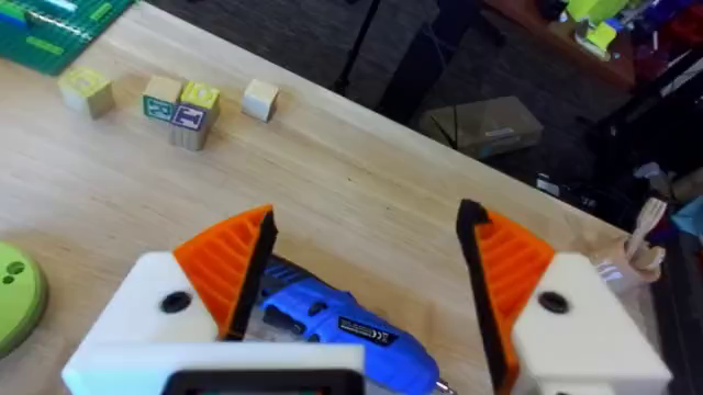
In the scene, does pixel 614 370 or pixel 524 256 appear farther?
pixel 524 256

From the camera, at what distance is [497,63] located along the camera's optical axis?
2.466 meters

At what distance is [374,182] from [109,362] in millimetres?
386

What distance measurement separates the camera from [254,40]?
1.787 metres

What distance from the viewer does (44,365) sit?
0.915 feet

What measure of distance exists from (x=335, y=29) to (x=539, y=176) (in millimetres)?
1262

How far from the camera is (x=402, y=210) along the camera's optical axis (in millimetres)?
462

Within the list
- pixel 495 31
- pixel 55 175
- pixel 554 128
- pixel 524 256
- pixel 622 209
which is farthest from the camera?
pixel 495 31

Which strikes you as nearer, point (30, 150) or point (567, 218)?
point (30, 150)

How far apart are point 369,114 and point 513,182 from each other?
220mm

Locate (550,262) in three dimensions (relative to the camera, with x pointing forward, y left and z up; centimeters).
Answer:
(13.3, -6.4, -2.4)

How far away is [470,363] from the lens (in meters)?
0.390

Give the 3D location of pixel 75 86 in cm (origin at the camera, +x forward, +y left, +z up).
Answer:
(36.8, 25.8, 9.7)

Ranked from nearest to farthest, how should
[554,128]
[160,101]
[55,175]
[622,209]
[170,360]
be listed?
[170,360], [55,175], [160,101], [622,209], [554,128]

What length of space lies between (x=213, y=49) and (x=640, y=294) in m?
0.627

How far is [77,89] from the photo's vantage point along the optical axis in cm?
36.7

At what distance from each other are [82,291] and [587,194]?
2.104 meters

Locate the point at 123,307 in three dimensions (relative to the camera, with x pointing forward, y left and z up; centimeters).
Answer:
(11.3, 6.6, -3.3)

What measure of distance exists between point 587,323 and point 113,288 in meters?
0.333

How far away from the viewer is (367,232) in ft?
1.410

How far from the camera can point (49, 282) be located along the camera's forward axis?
0.306 meters

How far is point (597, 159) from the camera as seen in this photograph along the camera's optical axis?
225.8 cm

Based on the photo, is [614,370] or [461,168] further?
[461,168]
